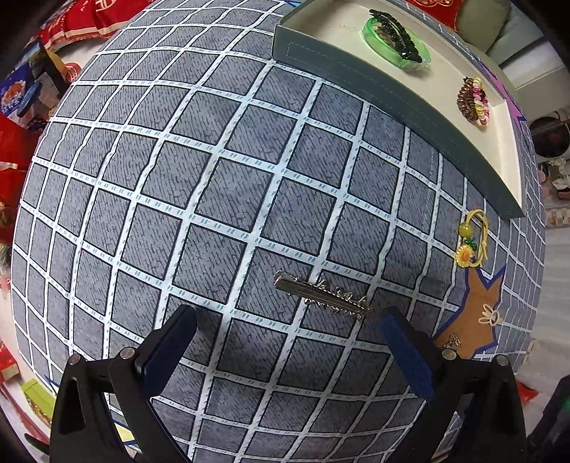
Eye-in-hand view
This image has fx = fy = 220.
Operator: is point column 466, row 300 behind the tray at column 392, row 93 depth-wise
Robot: Yes.
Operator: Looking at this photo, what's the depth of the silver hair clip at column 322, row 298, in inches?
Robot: It's about 5.4 inches away.
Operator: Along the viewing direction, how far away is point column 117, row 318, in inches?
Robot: Depth: 4.5 inches.
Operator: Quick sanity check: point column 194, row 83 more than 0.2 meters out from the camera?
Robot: No.
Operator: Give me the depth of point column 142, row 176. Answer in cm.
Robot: 11.9 centimeters from the camera.
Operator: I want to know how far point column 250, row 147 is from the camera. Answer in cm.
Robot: The depth is 13.1 centimeters.
